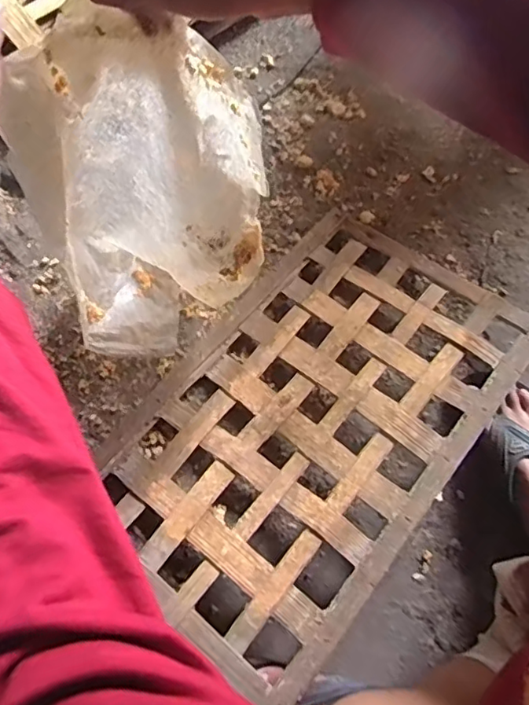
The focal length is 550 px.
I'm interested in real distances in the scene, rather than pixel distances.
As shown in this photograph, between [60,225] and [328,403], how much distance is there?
0.380 m

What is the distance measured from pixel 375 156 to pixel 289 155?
0.427 feet

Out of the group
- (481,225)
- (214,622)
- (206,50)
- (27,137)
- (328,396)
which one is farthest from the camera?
(481,225)

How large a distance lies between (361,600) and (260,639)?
117mm

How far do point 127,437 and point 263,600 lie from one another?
0.762ft

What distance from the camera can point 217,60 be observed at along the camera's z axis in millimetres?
453

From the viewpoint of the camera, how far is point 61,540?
0.268 metres

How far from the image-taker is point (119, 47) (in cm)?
37.5

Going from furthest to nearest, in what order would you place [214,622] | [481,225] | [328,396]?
[481,225] → [328,396] → [214,622]

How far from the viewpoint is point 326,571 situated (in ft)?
2.049

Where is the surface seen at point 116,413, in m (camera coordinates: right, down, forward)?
(-0.181, 0.074, 0.681)

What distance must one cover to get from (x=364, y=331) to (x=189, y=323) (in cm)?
22.6

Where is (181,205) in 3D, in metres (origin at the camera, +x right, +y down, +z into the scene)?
(-0.080, -0.141, 0.522)

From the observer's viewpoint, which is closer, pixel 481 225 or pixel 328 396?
pixel 328 396

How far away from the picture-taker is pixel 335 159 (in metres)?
0.827

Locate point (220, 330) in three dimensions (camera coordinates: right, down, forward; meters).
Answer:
(-0.056, -0.029, 0.703)

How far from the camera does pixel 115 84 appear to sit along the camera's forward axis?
1.397ft

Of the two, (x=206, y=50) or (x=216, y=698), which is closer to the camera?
(x=216, y=698)

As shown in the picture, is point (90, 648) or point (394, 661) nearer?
point (90, 648)

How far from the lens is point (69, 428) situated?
0.317 m

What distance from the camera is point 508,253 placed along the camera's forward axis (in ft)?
2.448

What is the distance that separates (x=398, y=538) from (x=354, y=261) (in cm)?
35.0

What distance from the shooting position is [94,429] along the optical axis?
667 mm
